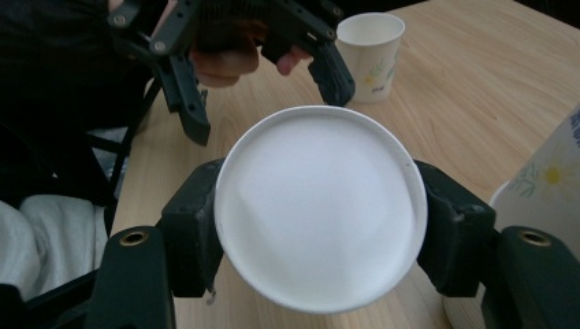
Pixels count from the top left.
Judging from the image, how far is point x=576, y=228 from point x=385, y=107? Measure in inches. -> A straight line from point x=576, y=228 to point x=385, y=107 would be 10.6 in long.
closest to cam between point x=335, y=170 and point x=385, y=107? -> In the depth comparison of point x=335, y=170 and point x=385, y=107, the closer one is point x=335, y=170.
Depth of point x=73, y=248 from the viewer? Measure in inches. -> In camera coordinates, point x=73, y=248 has a depth of 12.0 in.
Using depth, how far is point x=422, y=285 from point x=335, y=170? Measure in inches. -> The real-world distance between point x=422, y=285 and point x=335, y=170 is approximately 7.0 in.
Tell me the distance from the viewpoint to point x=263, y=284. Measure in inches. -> Looking through the camera, point x=263, y=284 is about 2.9 in away.
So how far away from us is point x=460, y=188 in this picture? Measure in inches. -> Relative to the camera, point x=460, y=188 sits at a depth of 3.1 in.
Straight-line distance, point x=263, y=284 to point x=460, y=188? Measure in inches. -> The real-world distance between point x=263, y=284 and point x=460, y=188 is approximately 2.2 in.
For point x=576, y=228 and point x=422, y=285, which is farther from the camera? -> Between point x=576, y=228 and point x=422, y=285, the object deeper in the scene is point x=422, y=285.
